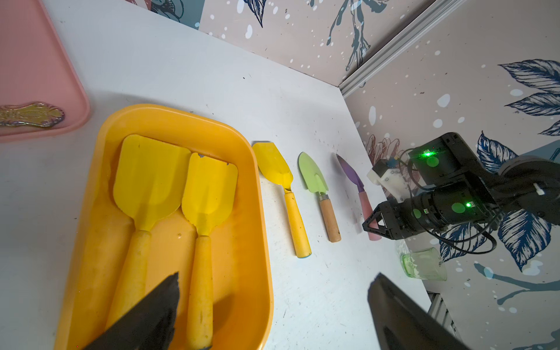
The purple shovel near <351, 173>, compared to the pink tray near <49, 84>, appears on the right side in the image.
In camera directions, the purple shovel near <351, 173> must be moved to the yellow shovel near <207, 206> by 28cm to the left, 4cm down and 24cm back.
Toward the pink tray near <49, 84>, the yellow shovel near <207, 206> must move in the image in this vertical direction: up.
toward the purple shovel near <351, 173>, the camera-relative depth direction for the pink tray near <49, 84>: farther
